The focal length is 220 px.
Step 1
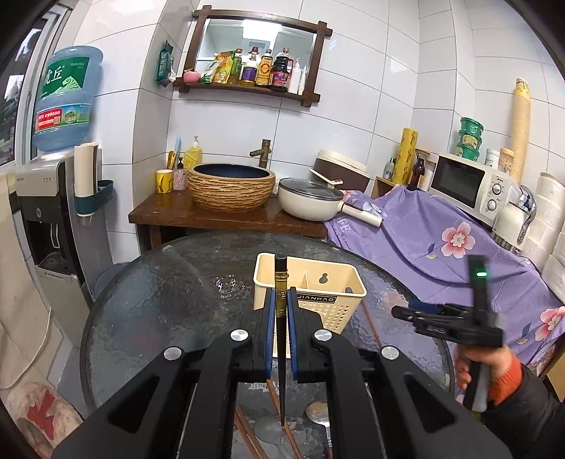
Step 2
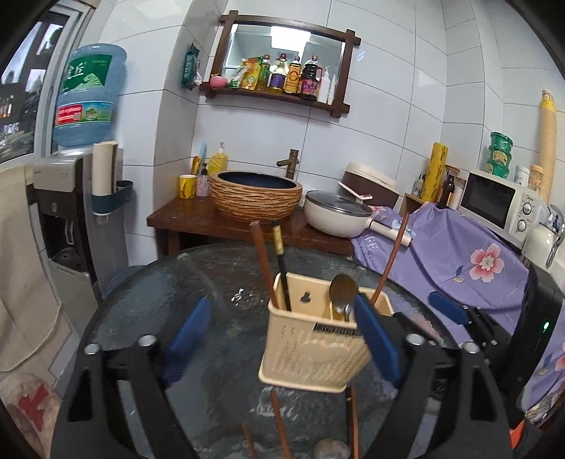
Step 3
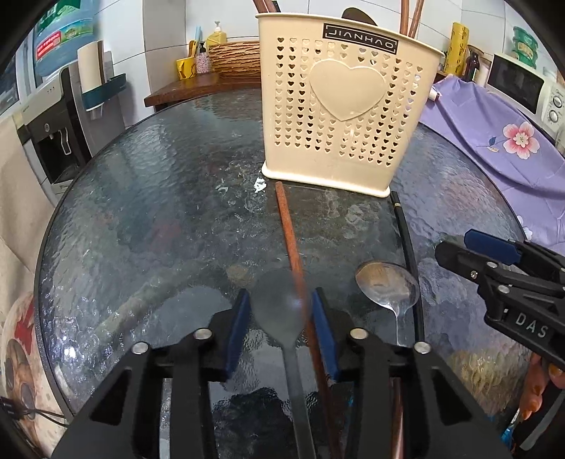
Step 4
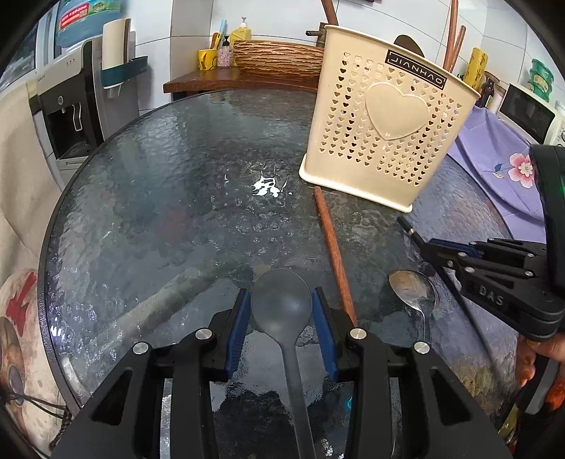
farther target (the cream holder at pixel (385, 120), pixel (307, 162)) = pixel (307, 162)
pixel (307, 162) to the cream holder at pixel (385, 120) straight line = 9.0 centimetres
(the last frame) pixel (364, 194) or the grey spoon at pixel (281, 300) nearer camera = the grey spoon at pixel (281, 300)
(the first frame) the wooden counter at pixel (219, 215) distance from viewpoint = 79.9 centimetres
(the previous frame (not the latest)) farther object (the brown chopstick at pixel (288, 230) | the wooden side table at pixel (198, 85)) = the wooden side table
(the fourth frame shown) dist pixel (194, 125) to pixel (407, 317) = 36.5 centimetres
